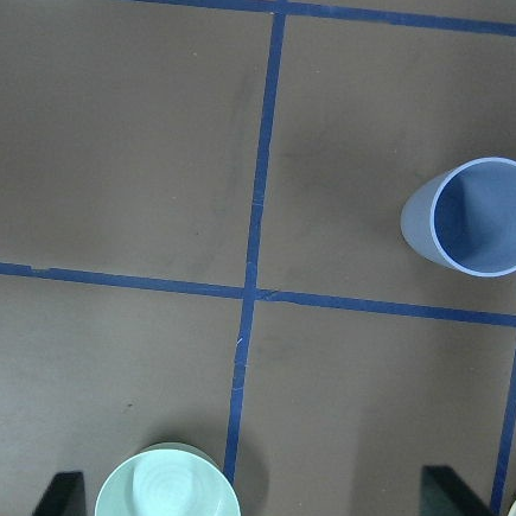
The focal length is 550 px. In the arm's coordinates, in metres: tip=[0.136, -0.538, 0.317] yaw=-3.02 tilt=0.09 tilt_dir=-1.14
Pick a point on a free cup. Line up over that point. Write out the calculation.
Free cup: at (479, 220)
Where the gripper would land: (234, 339)
Gap right in the image ≈ 0.197 m
Gap up in the image ≈ 0.096 m
Image right, in the arm's axes = (cos(yaw), sin(yaw)) = (cos(-3.02), sin(-3.02)) = (-0.993, -0.121)
Image up, in the arm's axes = (-sin(yaw), cos(yaw)) = (0.121, -0.993)
Move = gap right * image right + gap up * image up = 0.197 * (-0.993, -0.121) + 0.096 * (0.121, -0.993) = (-0.184, -0.119) m
New position = tip + move = (0.136, -0.538) + (-0.184, -0.119) = (-0.048, -0.657) m
Distance to move = sqrt((-0.184)^2 + (-0.119)^2) = 0.219 m
Lined up before moving (within 0.02 m)? 0.219 >= 0.02, so no
